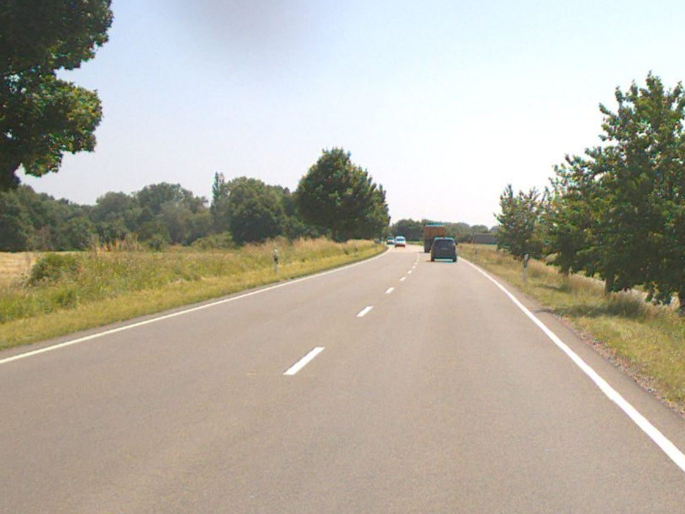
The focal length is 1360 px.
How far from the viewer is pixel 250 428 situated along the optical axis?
11062 millimetres

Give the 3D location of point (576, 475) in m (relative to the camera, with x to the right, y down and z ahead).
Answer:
(1.54, 1.38, 8.85)

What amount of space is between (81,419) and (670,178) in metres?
22.6

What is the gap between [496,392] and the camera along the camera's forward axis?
13.7 metres

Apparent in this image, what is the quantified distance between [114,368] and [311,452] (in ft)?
21.5

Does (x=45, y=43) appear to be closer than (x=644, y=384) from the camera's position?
No

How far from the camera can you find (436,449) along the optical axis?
9.91m

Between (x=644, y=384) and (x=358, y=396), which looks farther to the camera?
(x=644, y=384)

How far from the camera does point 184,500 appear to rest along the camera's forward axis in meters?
8.09

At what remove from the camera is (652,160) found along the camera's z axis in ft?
105

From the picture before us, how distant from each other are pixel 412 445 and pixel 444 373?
5199 millimetres

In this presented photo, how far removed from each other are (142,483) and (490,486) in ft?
7.07

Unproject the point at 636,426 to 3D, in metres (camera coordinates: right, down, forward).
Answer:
(2.45, 1.34, 11.17)

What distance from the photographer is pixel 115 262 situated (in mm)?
37689

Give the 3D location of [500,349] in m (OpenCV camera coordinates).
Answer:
(2.23, 1.24, 19.00)

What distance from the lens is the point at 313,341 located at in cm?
2036

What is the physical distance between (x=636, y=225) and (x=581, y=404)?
18721 millimetres

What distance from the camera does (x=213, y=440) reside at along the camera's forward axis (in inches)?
415

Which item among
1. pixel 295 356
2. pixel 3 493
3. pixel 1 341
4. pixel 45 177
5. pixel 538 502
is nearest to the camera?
pixel 538 502

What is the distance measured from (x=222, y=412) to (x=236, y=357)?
5534 mm

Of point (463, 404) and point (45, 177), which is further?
point (45, 177)

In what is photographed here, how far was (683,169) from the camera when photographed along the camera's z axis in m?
31.2

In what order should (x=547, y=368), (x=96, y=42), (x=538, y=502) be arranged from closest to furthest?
1. (x=538, y=502)
2. (x=547, y=368)
3. (x=96, y=42)
